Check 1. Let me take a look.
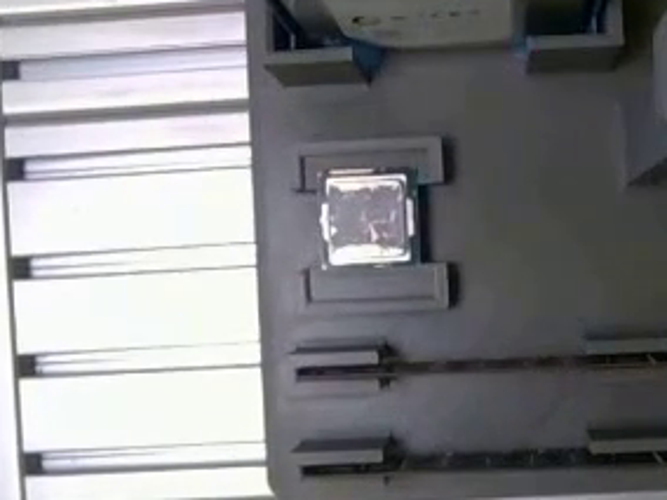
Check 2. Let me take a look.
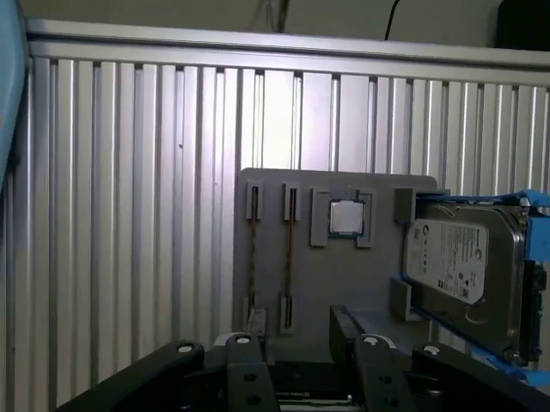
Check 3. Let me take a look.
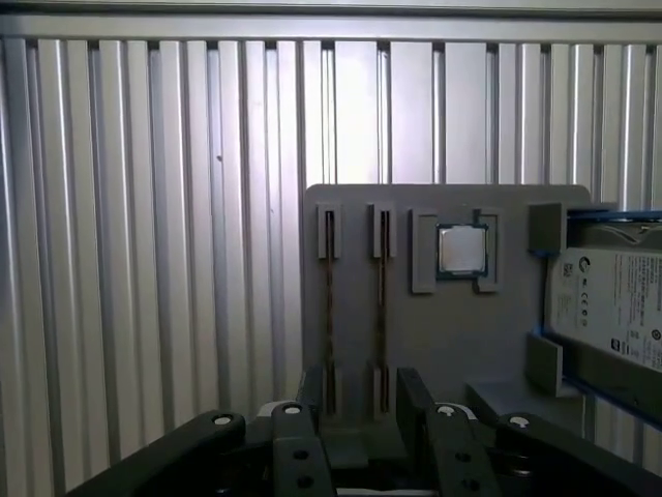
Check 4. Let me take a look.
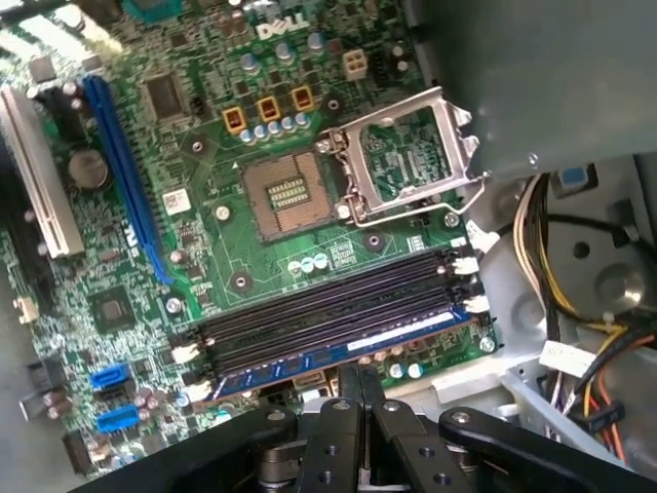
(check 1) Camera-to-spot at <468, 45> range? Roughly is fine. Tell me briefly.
Roughly 34 cm from the viewpoint.
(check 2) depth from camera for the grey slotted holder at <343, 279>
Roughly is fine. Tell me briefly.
About 35 cm from the camera.
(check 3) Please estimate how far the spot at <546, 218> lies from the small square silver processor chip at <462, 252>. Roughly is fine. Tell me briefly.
Around 6 cm, point to point.
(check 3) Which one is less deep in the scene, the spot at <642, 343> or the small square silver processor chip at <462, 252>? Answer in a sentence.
The spot at <642, 343> is nearer.
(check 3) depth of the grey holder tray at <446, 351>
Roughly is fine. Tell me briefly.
Approximately 29 cm.
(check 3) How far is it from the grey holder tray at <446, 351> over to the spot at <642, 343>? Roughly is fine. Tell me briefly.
Roughly 12 cm in a straight line.
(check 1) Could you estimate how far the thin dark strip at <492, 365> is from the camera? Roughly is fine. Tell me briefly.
Close to 34 cm.
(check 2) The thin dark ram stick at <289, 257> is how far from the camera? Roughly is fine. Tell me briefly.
34 cm.
